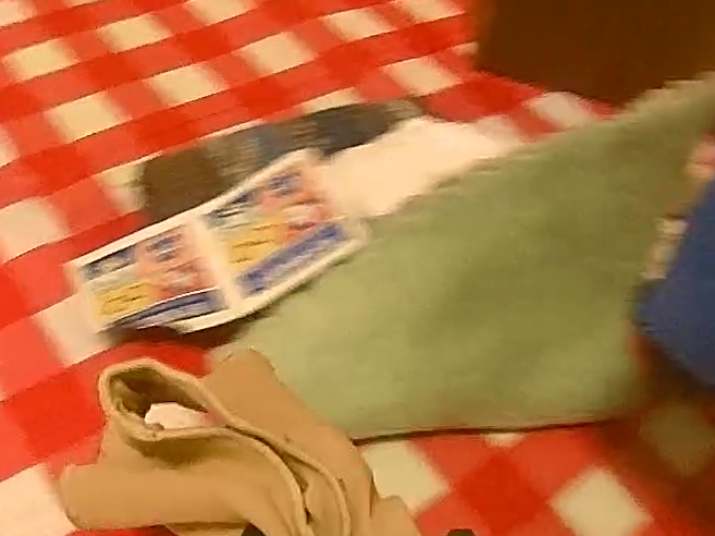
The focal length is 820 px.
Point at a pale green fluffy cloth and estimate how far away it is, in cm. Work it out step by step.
Position in the image: (484, 309)
Endpoints: (476, 169), (584, 420)
Size in pixels = sqrt((584 - 476)**2 + (420 - 169)**2) = 273 px
Physical size ~ 9.9 cm
Depth = focal length * physical size / size in pixels = 820 * 9.9 / 273 = 29.7 cm
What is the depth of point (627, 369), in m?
0.29
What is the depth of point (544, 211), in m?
0.27
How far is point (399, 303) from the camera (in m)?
0.27
